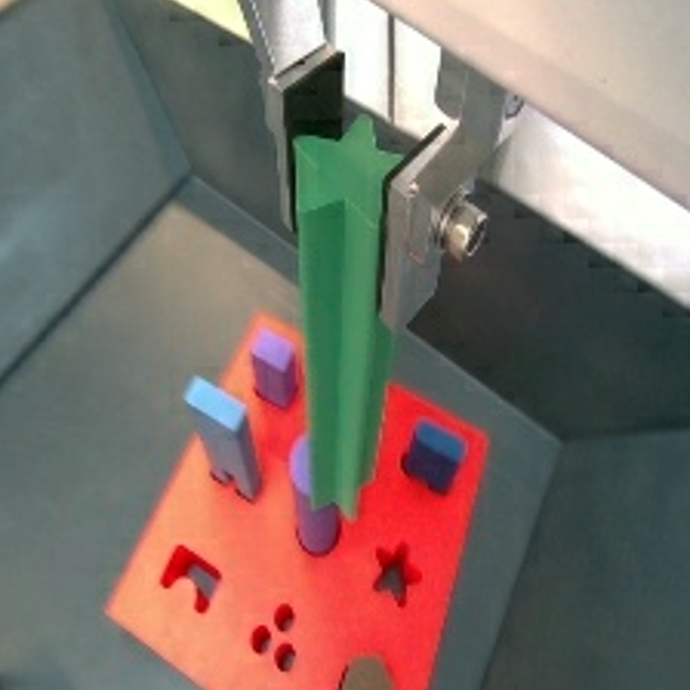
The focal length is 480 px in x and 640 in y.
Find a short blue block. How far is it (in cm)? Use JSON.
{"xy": [435, 454], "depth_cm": 36.3}
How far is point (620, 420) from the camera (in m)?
0.423
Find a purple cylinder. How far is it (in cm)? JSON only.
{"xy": [318, 528], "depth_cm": 33.4}
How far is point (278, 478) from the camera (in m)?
0.400
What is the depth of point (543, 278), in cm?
40.3
